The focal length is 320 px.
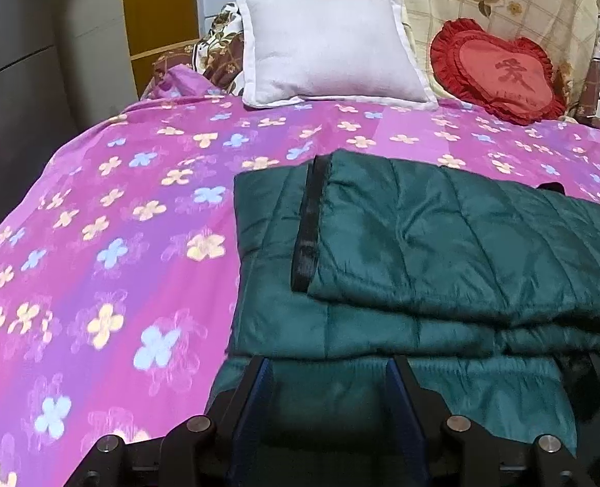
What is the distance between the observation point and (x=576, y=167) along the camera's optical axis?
428 millimetres

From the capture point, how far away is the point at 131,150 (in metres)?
0.446

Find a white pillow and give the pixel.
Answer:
[330, 56]

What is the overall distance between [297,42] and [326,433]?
0.691 metres

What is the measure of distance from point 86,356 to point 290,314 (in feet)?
0.569

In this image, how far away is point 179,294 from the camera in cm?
23.6

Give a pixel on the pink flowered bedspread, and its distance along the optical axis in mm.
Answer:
[98,246], 293 mm

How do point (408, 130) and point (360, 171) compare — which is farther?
point (408, 130)

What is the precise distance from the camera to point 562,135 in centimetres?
58.5

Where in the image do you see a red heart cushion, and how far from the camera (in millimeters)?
(500, 74), 676 millimeters

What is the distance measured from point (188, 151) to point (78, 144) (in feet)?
0.866

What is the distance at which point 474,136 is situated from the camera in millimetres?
475

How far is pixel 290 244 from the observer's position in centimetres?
19.5

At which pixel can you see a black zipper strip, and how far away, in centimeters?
(306, 226), 17.4 centimeters

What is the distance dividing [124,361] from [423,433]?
206 mm

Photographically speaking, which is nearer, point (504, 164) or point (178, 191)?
point (178, 191)

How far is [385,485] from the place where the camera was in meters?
0.105

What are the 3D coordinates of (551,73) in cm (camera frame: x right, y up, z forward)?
(79.3, 60.3, 67.8)

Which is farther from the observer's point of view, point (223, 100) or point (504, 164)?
point (223, 100)

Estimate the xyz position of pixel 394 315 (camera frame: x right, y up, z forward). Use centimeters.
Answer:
(4.7, -3.6, 14.9)

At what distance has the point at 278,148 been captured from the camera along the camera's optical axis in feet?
1.392
